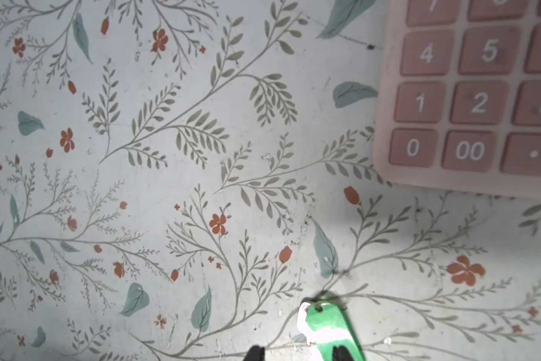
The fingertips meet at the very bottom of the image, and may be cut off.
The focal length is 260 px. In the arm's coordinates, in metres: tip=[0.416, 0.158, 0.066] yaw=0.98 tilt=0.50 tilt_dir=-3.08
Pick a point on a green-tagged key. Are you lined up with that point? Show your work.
Green-tagged key: at (323, 325)
Spot straight below the gripper: (324, 303)
Error right in the image ≈ 0.000 m
Error up in the image ≈ -0.009 m
Image right, in the arm's axes = (cos(yaw), sin(yaw)) = (cos(0.98), sin(0.98)) = (0.557, 0.830)
Image up, in the arm's axes = (-sin(yaw), cos(yaw)) = (-0.830, 0.557)
Move = error right × image right + error up × image up = 0.000 × (0.557, 0.830) + (-0.009) × (-0.830, 0.557) = (0.007, -0.005) m
Goal = tip + move = (0.416, 0.158) + (0.007, -0.005) = (0.423, 0.153) m
Length of the move = √(0.007² + (-0.005)²) = 0.009 m
Lined up (within 0.02 m)? 0.009 < 0.02, so yes
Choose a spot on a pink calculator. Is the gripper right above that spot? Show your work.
Pink calculator: at (529, 92)
Spot straight below the gripper: (324, 303)
Error right in the image ≈ 0.080 m
Error up in the image ≈ 0.091 m
Image right, in the arm's axes = (cos(yaw), sin(yaw)) = (cos(0.98), sin(0.98)) = (0.557, 0.830)
Image up, in the arm's axes = (-sin(yaw), cos(yaw)) = (-0.830, 0.557)
Move = error right × image right + error up × image up = 0.080 × (0.557, 0.830) + 0.091 × (-0.830, 0.557) = (-0.031, 0.117) m
Goal = tip + move = (0.416, 0.158) + (-0.031, 0.117) = (0.385, 0.275) m
Length of the move = √((-0.031)² + 0.117²) = 0.121 m
Lined up (within 0.02 m)? 0.121 ≥ 0.02, so no
